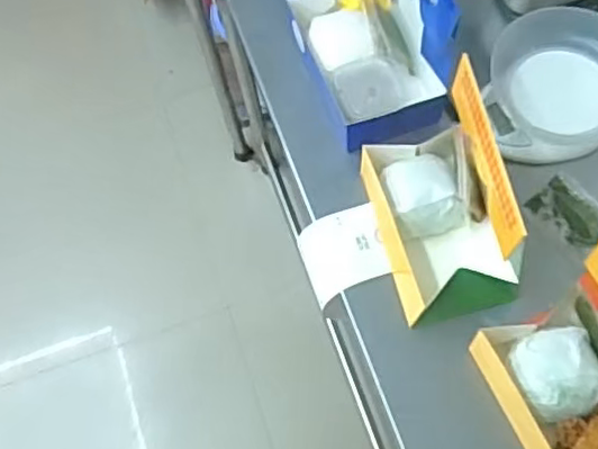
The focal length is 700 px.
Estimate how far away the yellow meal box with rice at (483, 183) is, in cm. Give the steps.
Edge pixels: (450, 90), (514, 294)
Real span ≈ 19.2 cm
Apparent span = √((514 − 450)² + (294 − 90)²) = 214 px
Depth = focal length × real span / apparent span = 700 × 19.2 / 214 = 62.8 cm
